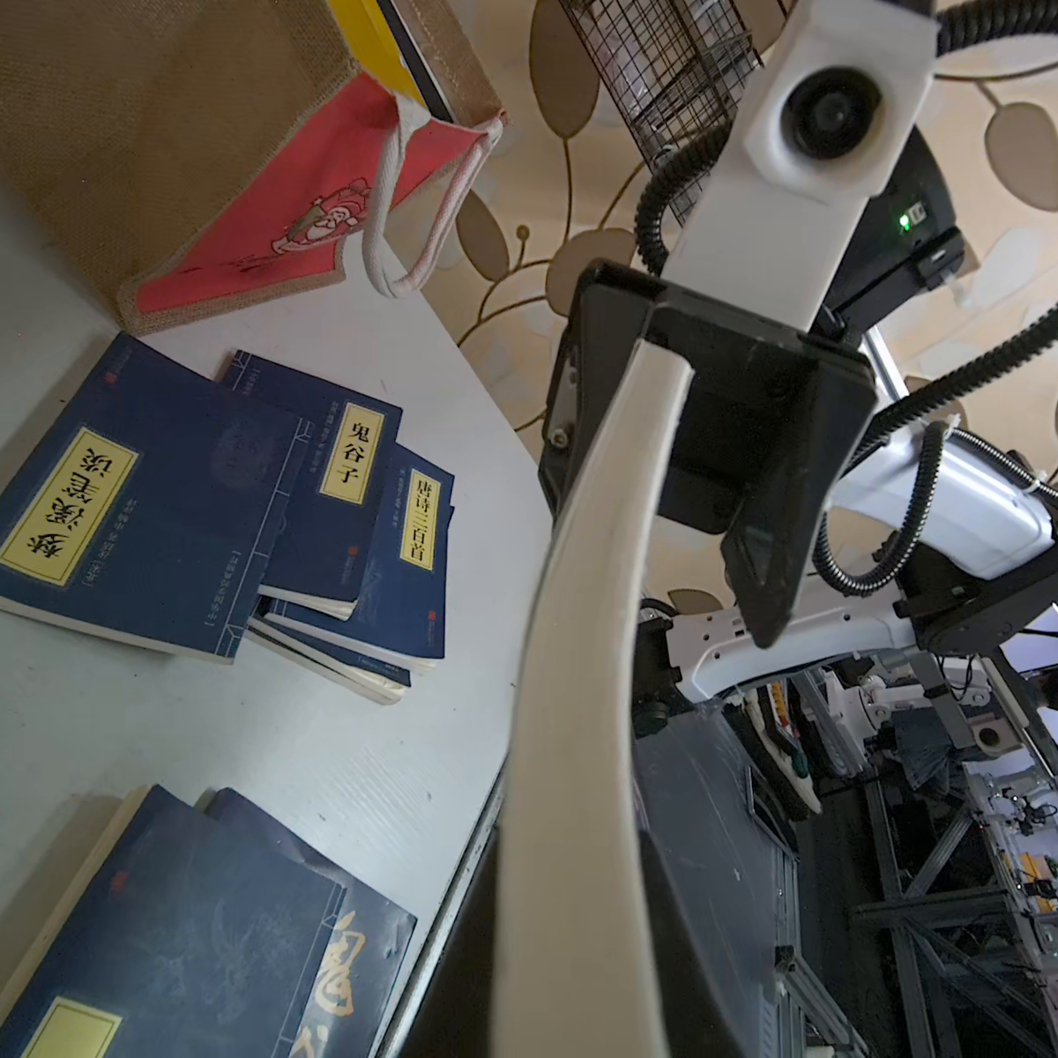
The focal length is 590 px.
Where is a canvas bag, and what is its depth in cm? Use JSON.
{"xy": [197, 137], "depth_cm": 34.2}
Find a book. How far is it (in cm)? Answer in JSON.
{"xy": [121, 545], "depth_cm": 32.6}
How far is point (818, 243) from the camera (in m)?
0.179
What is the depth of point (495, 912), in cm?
6.3
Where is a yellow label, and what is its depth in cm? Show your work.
Location: (44, 548)
Endpoints: (28, 574), (109, 441)
Size in pixels = √((109 - 28)² + (574 - 441)²) = 156 px
Real size ≈ 8.4 cm
Depth = focal length × real size / size in pixels = 590 × 8.4 / 156 = 31.8 cm
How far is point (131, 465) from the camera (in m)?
0.350
